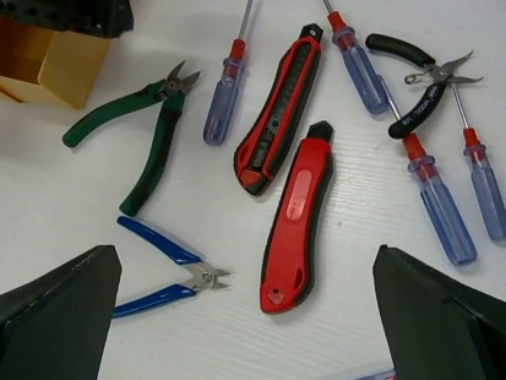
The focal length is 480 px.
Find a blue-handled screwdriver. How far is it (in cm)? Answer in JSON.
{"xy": [371, 87], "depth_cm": 38.4}
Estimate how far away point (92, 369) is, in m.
0.13
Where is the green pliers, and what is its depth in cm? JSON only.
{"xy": [169, 90], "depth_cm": 45.7}
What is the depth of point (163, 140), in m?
0.44
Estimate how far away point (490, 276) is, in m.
0.32
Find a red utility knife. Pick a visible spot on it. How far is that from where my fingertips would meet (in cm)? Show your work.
Where the fingertips would meet: pixel (243, 257), depth ≈ 14.9 cm
Red utility knife: pixel (289, 255), depth ≈ 35.7 cm
Ahead = object depth - fingertip depth = 35.7 - 14.9 = 20.8 cm
Right of the fingertips ≈ 3.4 cm
Down from the fingertips ≈ 2.8 cm
Total distance = sqrt(ahead^2 + right^2 + down^2) = sqrt(20.8^2 + 3.4^2 + 2.8^2) = 21.3 cm
